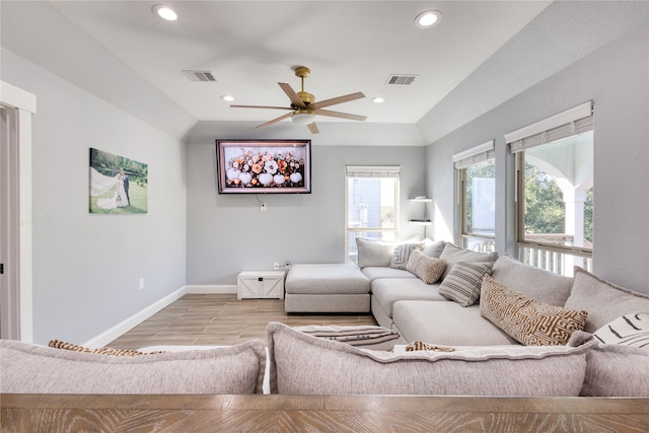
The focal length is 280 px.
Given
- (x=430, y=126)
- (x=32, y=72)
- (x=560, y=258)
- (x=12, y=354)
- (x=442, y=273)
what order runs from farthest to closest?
(x=430, y=126) > (x=442, y=273) > (x=560, y=258) > (x=32, y=72) > (x=12, y=354)

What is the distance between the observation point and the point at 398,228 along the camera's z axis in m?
4.80

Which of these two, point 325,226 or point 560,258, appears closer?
point 560,258

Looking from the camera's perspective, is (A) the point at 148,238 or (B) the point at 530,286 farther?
(A) the point at 148,238

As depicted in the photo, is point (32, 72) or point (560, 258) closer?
point (32, 72)

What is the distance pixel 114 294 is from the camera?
2.91 m

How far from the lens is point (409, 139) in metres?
4.65

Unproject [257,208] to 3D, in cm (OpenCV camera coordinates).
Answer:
(-111, -13, 465)

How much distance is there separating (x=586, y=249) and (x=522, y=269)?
44 centimetres

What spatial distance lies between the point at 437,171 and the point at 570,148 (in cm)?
209

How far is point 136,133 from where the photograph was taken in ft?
10.7

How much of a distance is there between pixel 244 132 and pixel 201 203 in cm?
135

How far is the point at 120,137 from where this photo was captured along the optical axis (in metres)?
2.98

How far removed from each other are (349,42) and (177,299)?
4.08 metres

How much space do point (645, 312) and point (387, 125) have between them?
365cm

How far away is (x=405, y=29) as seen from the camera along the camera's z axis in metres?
2.07

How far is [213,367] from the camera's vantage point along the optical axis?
72cm

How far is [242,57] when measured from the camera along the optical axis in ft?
8.02

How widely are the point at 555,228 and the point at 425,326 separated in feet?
4.84

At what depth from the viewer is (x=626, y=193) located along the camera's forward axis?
5.62 feet

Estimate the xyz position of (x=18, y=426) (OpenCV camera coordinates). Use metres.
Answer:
(-0.60, 0.41, 0.55)

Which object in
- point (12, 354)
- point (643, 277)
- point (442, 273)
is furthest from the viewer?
point (442, 273)

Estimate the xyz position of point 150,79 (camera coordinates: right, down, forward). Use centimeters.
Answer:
(-176, -139, 286)
